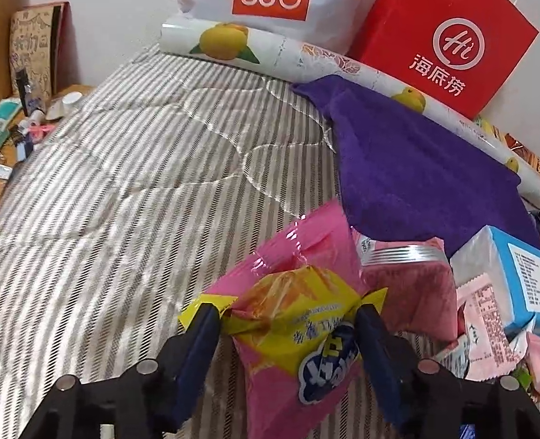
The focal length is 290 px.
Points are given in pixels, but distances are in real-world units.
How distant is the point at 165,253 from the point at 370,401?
151 mm

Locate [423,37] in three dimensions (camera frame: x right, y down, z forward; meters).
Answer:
(0.205, -0.255, 0.305)

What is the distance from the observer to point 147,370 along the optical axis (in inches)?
2.76

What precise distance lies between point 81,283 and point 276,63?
30.3 centimetres

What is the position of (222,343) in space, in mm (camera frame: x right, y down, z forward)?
(-26, 65, 143)

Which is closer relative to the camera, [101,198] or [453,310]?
[453,310]

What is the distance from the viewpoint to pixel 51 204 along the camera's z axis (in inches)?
6.23

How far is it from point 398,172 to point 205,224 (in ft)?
0.69

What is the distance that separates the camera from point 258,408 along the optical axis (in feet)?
0.32

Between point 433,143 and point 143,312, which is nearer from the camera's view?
point 143,312

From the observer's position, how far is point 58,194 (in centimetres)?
16.4

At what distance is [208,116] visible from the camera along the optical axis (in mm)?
259

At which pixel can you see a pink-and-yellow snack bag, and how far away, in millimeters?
(292, 385), 97 millimeters

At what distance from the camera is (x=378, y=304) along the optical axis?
12.0 cm

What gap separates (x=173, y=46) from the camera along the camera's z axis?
11.73 inches

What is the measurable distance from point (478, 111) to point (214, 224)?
0.46 m

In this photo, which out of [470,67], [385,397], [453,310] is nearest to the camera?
[385,397]

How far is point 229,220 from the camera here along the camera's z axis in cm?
19.5

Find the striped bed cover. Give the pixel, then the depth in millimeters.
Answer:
[125, 200], 180 millimeters
